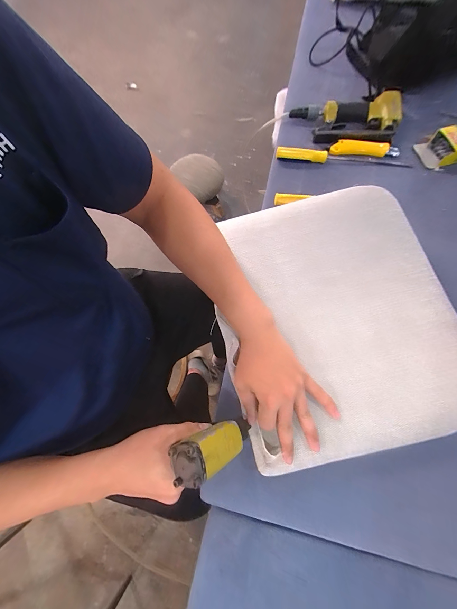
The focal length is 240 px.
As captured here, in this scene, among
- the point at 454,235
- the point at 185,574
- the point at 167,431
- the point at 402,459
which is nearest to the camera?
the point at 167,431

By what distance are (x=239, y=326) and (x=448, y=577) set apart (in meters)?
0.496

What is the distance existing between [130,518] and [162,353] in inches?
39.37

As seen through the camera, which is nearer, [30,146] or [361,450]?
[30,146]

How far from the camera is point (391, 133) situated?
557 millimetres

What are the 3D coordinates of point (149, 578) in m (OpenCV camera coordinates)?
(-0.335, 1.165, 1.007)

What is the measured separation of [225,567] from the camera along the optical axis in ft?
1.219

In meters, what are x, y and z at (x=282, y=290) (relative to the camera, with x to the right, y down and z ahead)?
(0.096, -0.025, 0.415)

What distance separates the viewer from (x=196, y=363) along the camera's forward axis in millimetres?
1018

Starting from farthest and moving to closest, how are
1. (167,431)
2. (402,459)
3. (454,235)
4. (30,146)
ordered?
(454,235)
(402,459)
(167,431)
(30,146)

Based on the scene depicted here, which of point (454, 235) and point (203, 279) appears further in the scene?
point (454, 235)

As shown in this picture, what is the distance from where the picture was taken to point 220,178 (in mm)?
1363

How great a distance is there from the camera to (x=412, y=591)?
1.169 ft

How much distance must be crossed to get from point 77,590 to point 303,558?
1.311 m

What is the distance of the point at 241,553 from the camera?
374mm

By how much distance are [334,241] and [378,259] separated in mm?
81

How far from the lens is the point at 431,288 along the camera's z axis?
15.97 inches

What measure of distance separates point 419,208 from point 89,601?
6.109 feet

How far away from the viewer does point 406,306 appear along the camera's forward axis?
0.396 m

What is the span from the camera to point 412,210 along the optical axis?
0.550 meters

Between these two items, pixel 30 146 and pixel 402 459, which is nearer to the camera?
pixel 30 146

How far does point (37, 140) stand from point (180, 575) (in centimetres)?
151.6

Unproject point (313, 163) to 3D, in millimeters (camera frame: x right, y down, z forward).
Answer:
(208, -343, 576)
